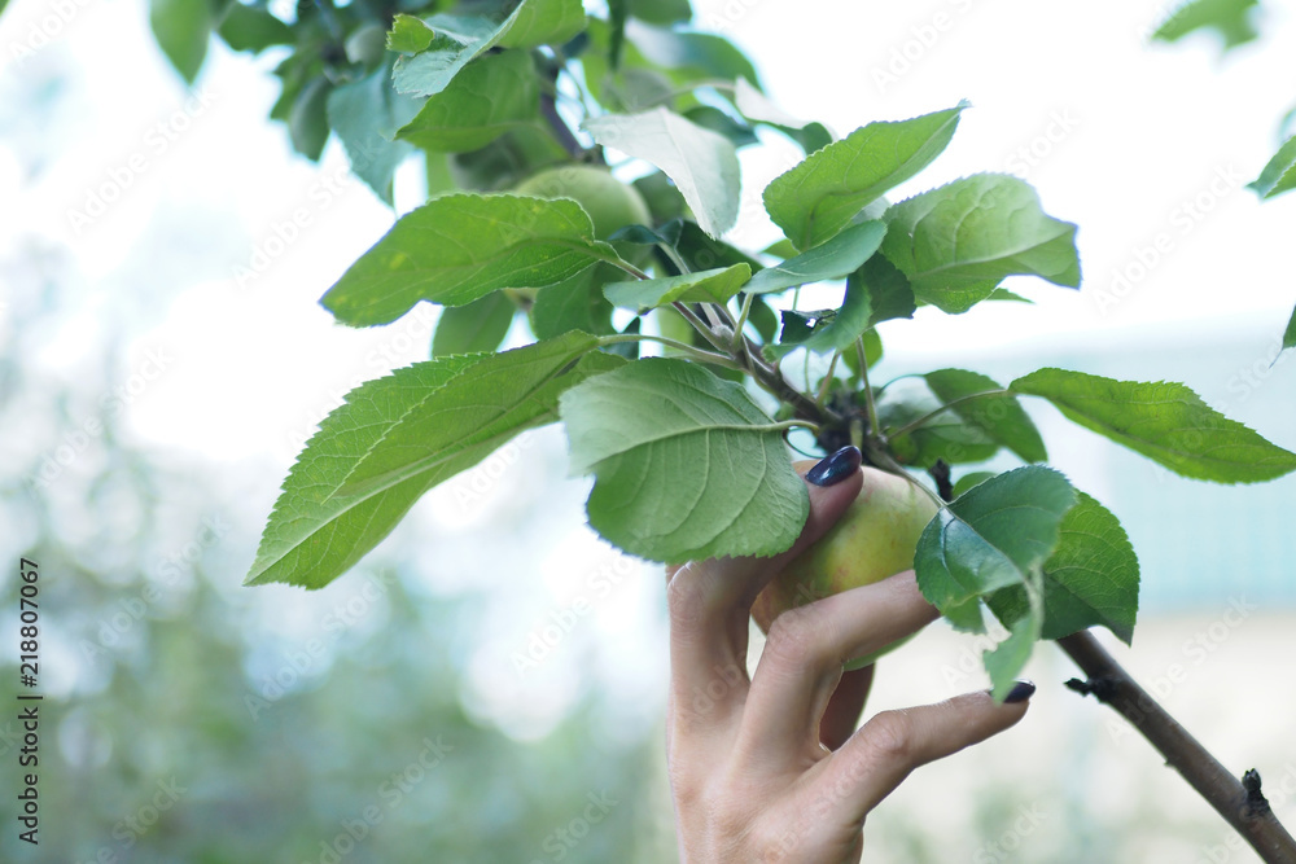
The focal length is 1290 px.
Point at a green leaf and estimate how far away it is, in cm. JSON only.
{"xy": [341, 443], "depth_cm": 31.0}
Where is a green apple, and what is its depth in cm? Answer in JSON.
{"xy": [853, 548], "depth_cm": 31.9}
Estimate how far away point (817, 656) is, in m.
0.30
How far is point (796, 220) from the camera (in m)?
0.31
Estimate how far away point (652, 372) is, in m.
0.29
